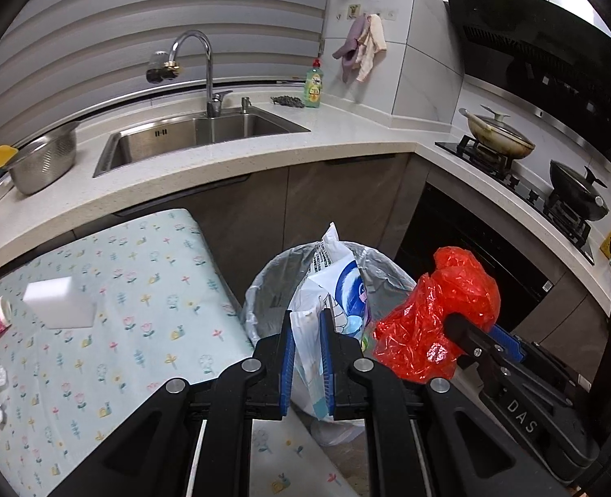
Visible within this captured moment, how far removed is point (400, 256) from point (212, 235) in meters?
0.794

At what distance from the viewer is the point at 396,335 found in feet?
0.504

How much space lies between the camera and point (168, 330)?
0.249 m

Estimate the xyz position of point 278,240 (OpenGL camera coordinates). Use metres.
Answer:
(-0.076, 0.022, -0.706)

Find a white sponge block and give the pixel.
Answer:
(60, 303)

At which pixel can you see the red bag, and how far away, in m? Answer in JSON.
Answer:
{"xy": [440, 313], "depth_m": 0.145}

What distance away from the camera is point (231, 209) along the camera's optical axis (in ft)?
1.795

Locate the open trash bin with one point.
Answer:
(266, 289)

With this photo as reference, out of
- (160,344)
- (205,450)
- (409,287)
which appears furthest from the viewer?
(409,287)

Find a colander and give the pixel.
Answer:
[46, 158]

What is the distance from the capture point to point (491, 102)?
2.743 ft

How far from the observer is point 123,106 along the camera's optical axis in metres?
0.641

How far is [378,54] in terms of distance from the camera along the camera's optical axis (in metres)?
0.723

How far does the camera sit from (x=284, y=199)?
62.1 cm

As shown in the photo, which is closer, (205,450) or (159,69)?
(205,450)

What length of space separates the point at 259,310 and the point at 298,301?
0.717ft

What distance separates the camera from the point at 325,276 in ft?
0.473

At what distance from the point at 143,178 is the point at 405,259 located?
3.221 feet

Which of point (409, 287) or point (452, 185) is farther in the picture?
point (452, 185)

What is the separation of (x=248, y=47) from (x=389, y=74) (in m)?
0.578

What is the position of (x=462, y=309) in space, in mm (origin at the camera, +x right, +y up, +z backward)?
(102, -39, -137)

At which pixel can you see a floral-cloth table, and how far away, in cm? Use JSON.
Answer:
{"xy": [115, 313], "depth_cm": 24.9}

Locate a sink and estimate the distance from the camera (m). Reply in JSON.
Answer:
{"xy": [192, 138], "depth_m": 0.793}
